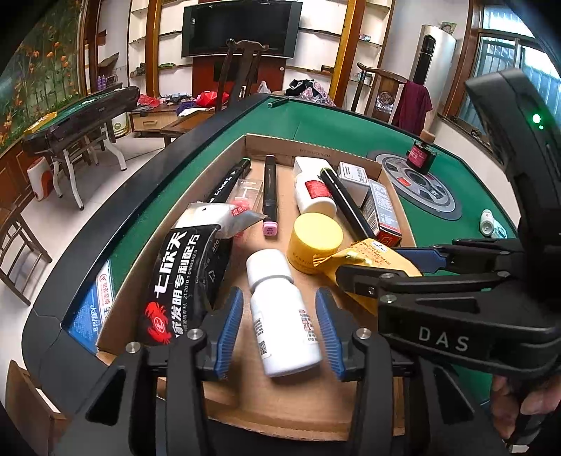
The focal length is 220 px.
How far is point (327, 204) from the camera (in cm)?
18.7
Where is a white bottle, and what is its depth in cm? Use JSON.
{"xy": [287, 341], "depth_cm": 10.1}
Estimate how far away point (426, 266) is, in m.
0.130
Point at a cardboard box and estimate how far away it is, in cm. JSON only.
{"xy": [306, 406], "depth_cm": 10.2}
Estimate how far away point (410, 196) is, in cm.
29.6
